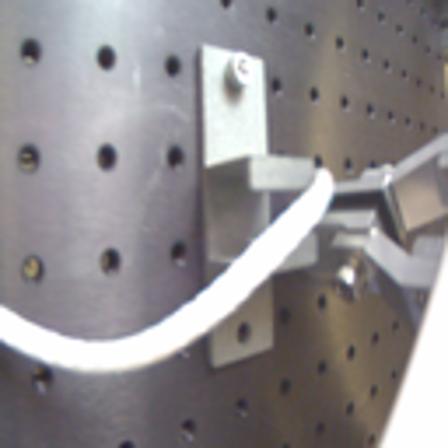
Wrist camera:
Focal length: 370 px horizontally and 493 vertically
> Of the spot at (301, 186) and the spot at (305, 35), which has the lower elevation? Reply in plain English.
The spot at (305, 35) is lower.
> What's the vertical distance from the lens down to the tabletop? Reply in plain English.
It's 113 millimeters up.
